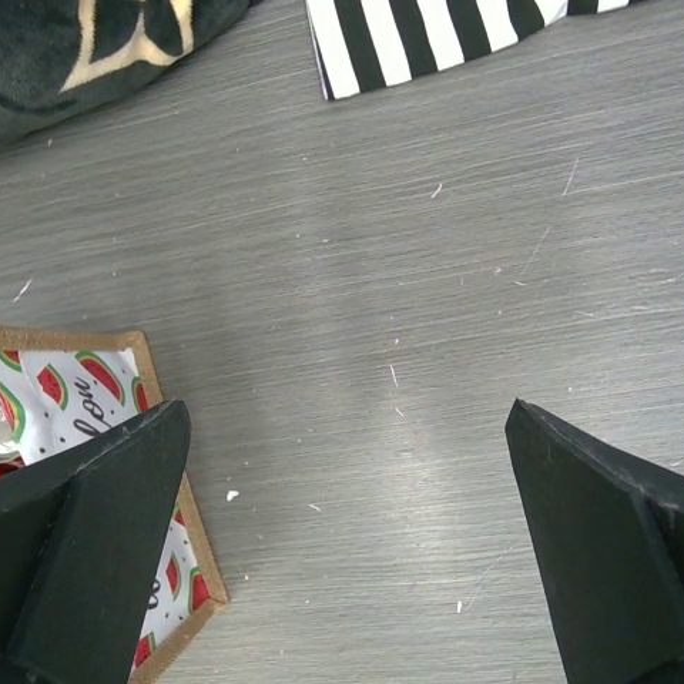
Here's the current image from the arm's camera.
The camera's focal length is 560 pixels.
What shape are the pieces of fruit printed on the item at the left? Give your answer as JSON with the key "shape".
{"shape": "wedge"}
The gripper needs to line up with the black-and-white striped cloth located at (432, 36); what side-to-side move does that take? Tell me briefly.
Best guess: 2.3 inches to the right.
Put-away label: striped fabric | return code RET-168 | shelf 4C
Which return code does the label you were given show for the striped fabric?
RET-168
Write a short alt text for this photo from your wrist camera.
Gripper above a scuffed grey wood-grain surface with fabrics around the edges
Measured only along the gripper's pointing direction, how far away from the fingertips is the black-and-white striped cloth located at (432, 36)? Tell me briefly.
Close to 13.4 inches.
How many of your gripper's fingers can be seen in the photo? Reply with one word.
Two
